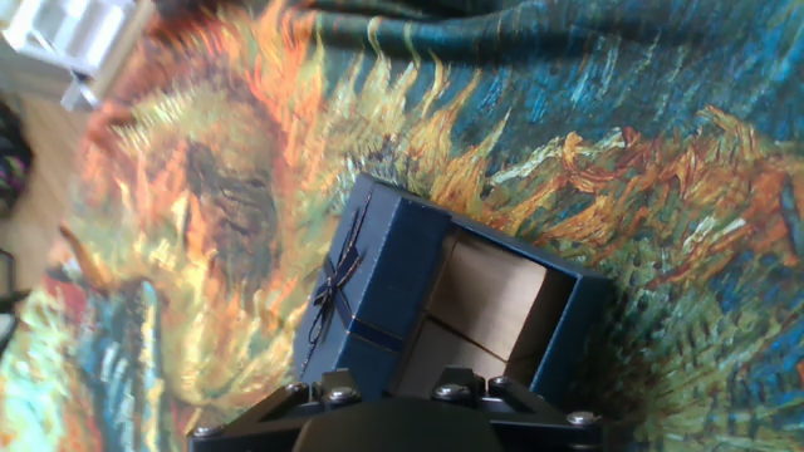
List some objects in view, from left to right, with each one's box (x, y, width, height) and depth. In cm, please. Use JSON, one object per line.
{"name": "black object", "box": [0, 102, 33, 115], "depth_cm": 240.0}
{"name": "white plastic object", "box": [3, 0, 131, 77], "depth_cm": 142.8}
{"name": "dark blue gift box", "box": [294, 175, 317, 229], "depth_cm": 30.6}

